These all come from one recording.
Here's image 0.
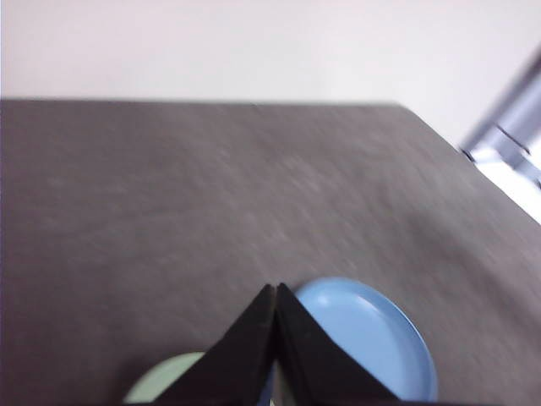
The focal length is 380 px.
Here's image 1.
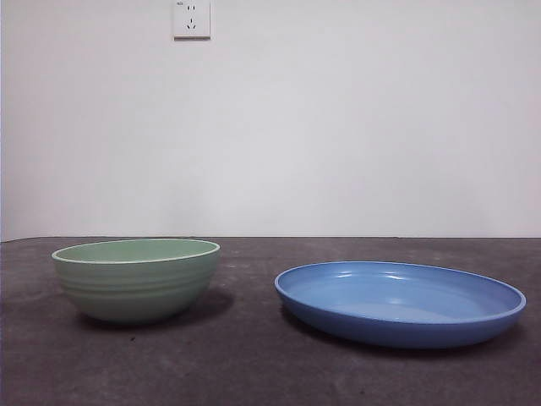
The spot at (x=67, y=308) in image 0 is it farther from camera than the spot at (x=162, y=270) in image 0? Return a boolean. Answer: false
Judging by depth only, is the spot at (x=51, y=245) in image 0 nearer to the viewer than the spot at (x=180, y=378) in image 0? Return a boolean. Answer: false
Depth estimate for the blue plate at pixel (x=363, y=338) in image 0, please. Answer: around 49.1 centimetres
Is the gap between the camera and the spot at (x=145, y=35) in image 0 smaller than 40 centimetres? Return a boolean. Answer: false
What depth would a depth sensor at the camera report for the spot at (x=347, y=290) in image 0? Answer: around 53.4 centimetres
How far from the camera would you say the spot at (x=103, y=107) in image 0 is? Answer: around 66.8 centimetres
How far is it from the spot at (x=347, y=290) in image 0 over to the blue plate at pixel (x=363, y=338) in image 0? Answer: around 6.8 centimetres
